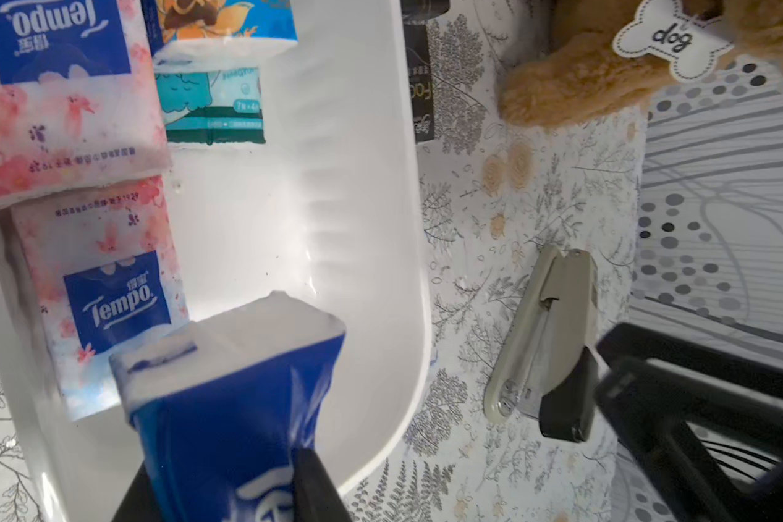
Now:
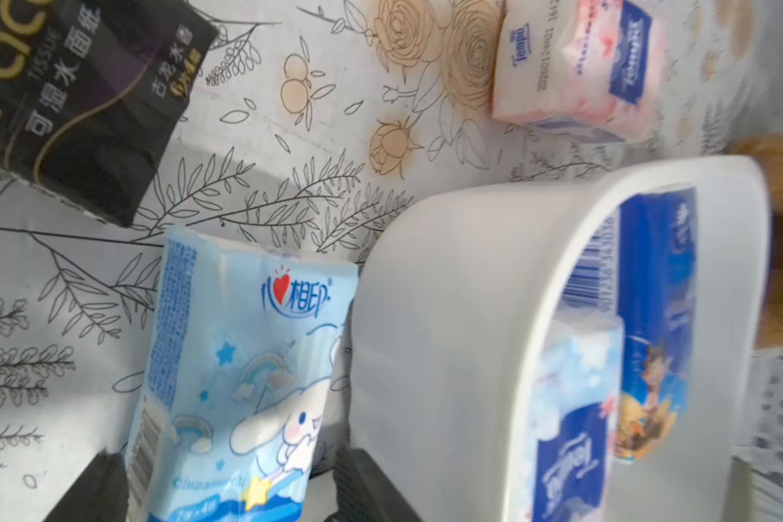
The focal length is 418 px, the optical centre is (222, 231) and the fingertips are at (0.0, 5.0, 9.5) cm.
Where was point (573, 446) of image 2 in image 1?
[66, 0]
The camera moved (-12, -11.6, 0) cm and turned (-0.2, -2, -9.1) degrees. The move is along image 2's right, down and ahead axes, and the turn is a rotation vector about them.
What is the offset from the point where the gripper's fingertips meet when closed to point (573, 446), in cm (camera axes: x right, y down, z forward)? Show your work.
Same point in image 1: (66, 0)
Lens distortion: small
With the camera's turn undone = (66, 0) rotated by (0.2, 2, 9.1) degrees = (120, -20)
Disparity in y = -20 - 446 = -466 px
Pixels from centre = -20 - 231 = -251 px
Depth = (focal length * move down - pixels from centre * move ahead) / disparity = (418 * (-11.6) - (-251) * 0) / (-466) = (-4848.8 - 0) / (-466) = -4848.8 / (-466) = 10.4 cm
Right of the camera: about 8.7 cm
Down from the camera: about 5.0 cm
From the fingertips = (right, down, depth) - fingertips = (8.7, 5.0, 10.4) - (0.0, 5.0, 9.5) = (8.7, 0.0, 0.9) cm
Would closing now pinch that exact spot? no
